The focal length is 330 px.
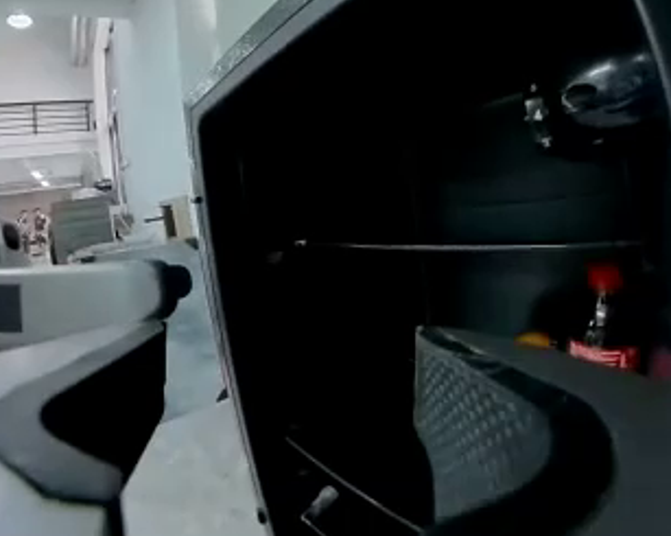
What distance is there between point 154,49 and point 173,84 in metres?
0.524

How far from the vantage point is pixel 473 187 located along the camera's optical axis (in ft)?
1.358

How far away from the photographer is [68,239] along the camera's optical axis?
1.994 meters

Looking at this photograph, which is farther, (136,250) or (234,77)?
(136,250)

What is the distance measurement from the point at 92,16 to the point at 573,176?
3.269m

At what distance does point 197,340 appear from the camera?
4.687 ft

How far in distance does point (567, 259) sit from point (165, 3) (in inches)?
81.08

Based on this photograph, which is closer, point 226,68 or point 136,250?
point 226,68

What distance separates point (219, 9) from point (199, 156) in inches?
62.55

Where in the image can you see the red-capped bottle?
(597,327)

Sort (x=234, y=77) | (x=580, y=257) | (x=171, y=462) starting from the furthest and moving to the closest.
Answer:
1. (x=171, y=462)
2. (x=580, y=257)
3. (x=234, y=77)

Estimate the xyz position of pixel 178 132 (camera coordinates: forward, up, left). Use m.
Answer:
(1.397, 0.644, 0.775)

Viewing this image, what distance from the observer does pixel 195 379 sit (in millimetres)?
1443

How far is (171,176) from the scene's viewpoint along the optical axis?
1589 millimetres

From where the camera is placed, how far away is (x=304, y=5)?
0.135 meters

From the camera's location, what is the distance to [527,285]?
0.399 meters

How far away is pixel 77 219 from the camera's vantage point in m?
2.032

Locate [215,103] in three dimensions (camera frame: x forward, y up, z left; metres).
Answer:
(0.237, 0.134, 0.100)
